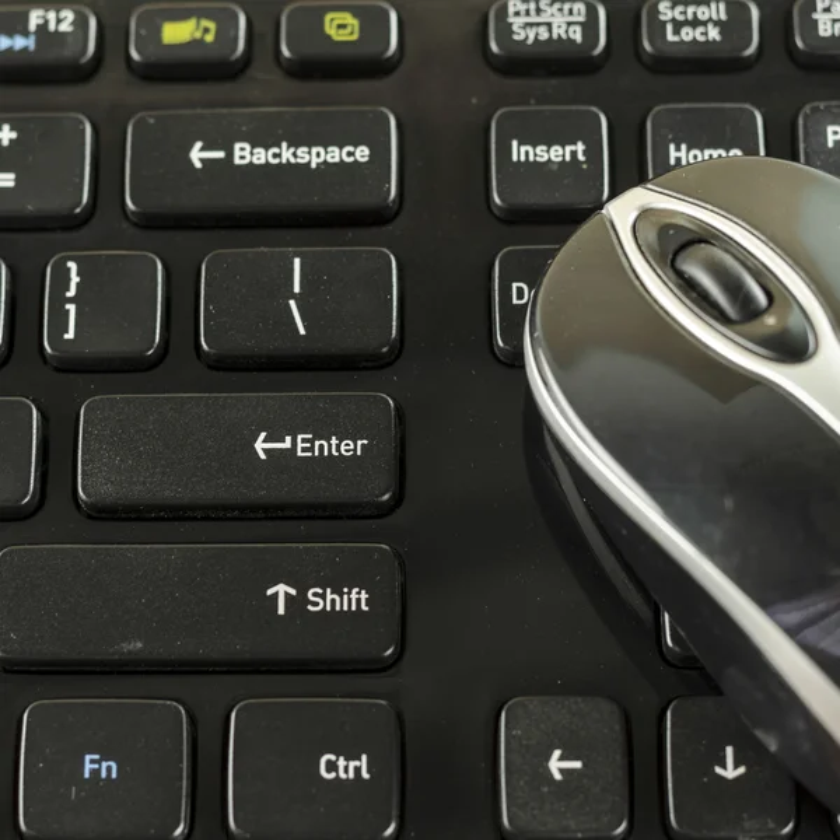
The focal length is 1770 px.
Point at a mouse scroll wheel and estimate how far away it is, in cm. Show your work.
Pixel: (721, 282)
Edges: (678, 251), (762, 314)
Apparent size = sqrt((762 - 678)^2 + (314 - 251)^2) = 105 px
Actual size: about 1.3 cm
Distance = focal length * actual size / apparent size = 1770 * 1.3 / 105 = 21.9 cm
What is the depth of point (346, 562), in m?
0.22
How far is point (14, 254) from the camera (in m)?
0.23
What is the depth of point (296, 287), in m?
0.23
